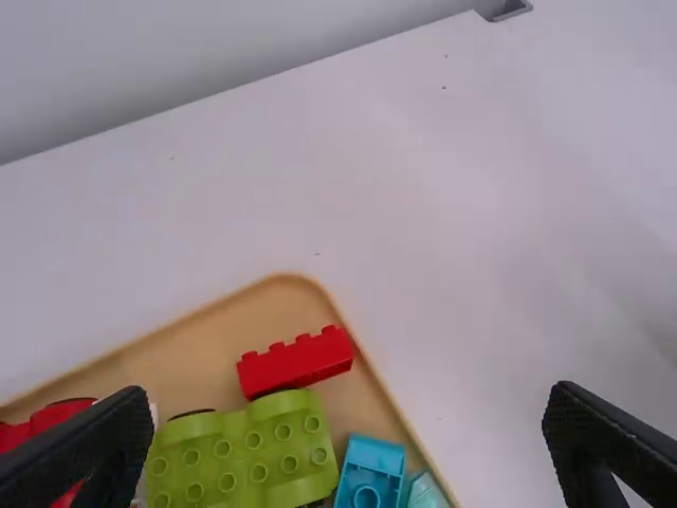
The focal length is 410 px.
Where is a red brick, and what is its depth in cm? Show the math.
Pixel: (296, 362)
Opposite edges: (239, 381), (353, 344)
Size in pixels = √((353 - 239)² + (381 - 344)²) = 120 px
True size ≈ 6.6 cm
Depth = focal length · true size / size in pixels = 410 · 6.6 / 120 = 22.6 cm
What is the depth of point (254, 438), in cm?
22.0
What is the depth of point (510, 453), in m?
0.25
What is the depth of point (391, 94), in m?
0.39
